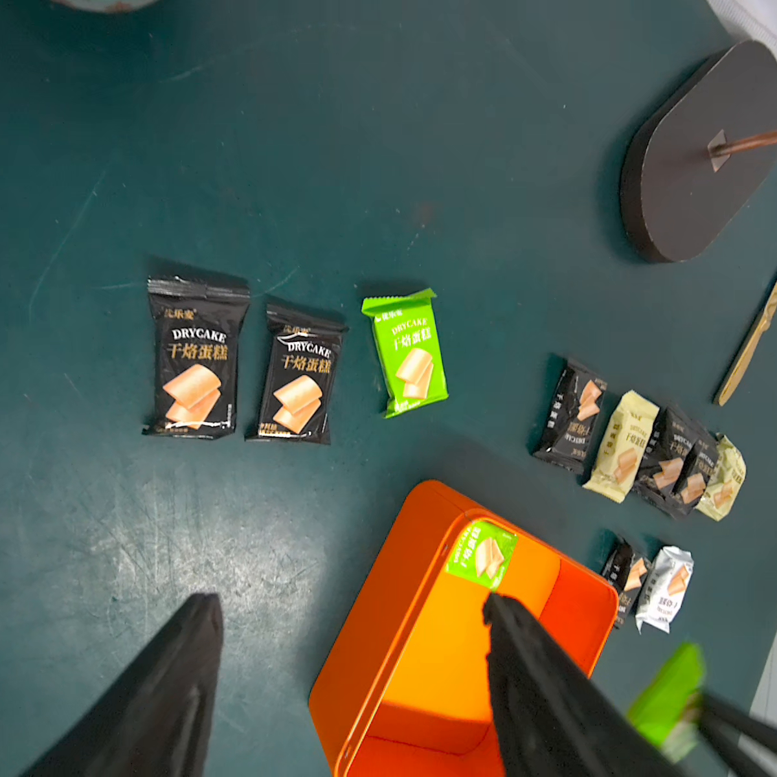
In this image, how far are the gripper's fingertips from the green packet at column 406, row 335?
Measured at the fingertips, my distance to the green packet at column 406, row 335 is 20.4 cm.
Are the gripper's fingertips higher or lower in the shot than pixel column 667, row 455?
In the shot, the gripper's fingertips appear lower than pixel column 667, row 455.
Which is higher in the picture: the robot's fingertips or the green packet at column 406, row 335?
In the picture, the green packet at column 406, row 335 appears higher than the robot's fingertips.
